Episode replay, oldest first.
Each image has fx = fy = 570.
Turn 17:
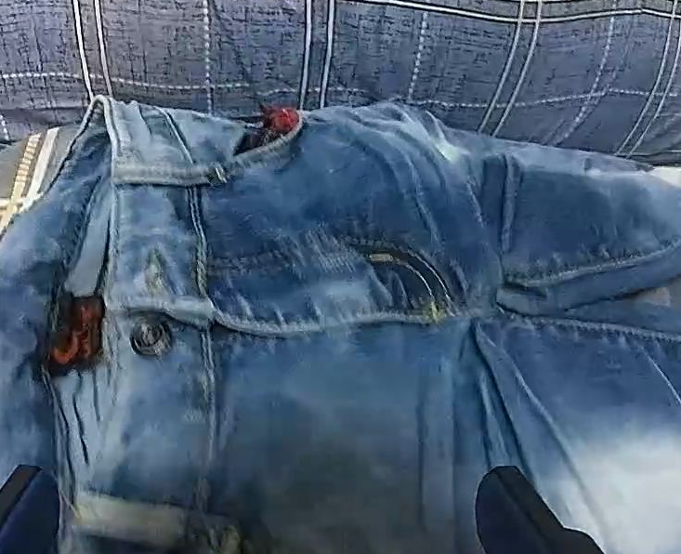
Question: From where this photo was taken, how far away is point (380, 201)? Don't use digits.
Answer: Twenty-five centimetres.

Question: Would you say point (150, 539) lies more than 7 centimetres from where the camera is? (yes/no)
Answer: Yes.

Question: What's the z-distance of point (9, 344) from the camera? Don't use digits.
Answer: Nineteen centimetres.

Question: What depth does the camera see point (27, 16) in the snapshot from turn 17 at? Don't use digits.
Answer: Thirty centimetres.

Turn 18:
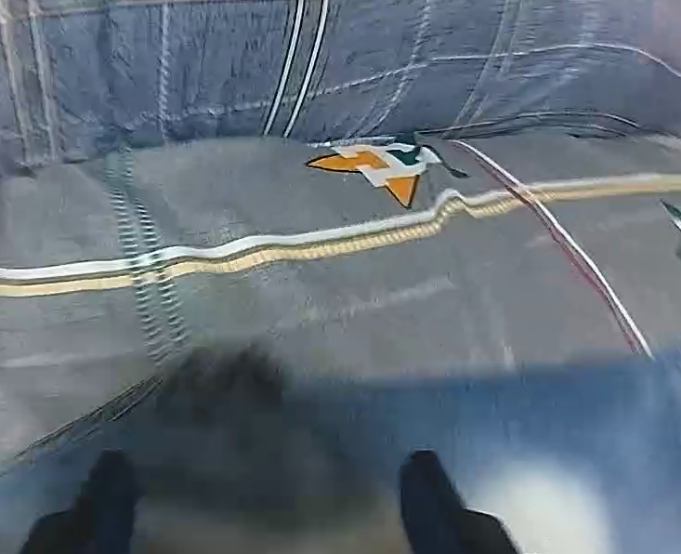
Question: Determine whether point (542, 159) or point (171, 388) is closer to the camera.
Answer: Point (171, 388).

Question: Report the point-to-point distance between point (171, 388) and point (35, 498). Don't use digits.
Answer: Six centimetres.

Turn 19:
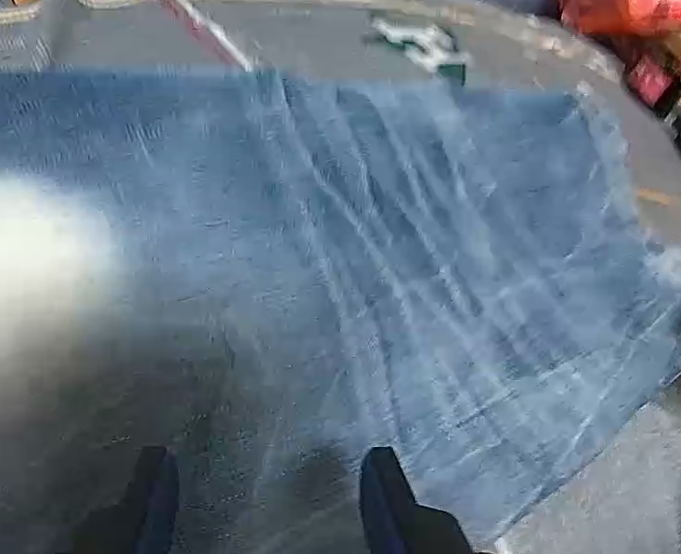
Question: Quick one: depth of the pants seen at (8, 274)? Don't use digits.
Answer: Fourteen centimetres.

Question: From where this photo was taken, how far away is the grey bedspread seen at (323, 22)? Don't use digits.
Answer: Thirty-two centimetres.

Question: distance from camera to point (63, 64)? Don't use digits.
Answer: Twenty-one centimetres.

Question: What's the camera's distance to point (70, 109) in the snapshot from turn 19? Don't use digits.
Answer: Seventeen centimetres.

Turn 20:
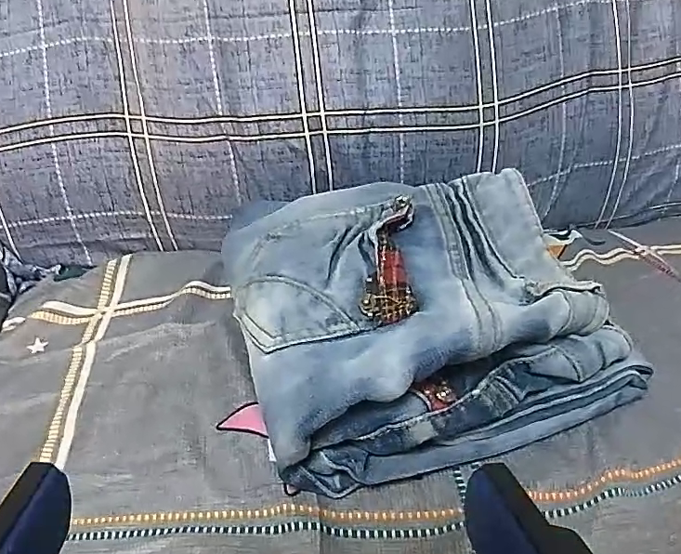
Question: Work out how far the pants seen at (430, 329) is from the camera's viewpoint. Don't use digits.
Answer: Twenty-eight centimetres.

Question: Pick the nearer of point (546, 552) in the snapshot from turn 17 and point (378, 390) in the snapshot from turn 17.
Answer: Point (546, 552) in the snapshot from turn 17.

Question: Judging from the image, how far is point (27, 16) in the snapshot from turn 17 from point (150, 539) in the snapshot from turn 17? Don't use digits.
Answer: Thirty-two centimetres.

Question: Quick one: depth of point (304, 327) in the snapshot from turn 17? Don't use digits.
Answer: Twenty-three centimetres.

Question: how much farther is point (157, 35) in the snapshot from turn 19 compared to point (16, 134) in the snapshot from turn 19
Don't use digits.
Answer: Nine centimetres.

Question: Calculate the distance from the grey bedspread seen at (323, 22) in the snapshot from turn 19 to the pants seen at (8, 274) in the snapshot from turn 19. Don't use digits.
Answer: Twenty-five centimetres.

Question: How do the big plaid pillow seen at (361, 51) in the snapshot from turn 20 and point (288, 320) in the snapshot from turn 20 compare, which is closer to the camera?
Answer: Point (288, 320) in the snapshot from turn 20.

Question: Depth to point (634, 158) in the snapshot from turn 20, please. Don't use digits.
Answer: Fifty-one centimetres.

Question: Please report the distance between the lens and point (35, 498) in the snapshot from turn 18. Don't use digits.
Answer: Fourteen centimetres.

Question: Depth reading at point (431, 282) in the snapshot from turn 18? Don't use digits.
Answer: Twenty-six centimetres.

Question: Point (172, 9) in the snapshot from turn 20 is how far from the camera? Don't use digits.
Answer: Forty-two centimetres.

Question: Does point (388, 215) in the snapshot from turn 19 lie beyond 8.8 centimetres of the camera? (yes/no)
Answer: Yes.

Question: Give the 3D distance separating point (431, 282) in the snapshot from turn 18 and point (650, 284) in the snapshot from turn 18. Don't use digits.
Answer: Fifteen centimetres.

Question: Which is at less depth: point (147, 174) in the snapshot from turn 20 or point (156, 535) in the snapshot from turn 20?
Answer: Point (156, 535) in the snapshot from turn 20.

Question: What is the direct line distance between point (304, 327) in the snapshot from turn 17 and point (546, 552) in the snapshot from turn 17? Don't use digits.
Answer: Sixteen centimetres.

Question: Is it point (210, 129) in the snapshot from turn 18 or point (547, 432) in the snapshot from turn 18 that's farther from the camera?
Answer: Point (210, 129) in the snapshot from turn 18.

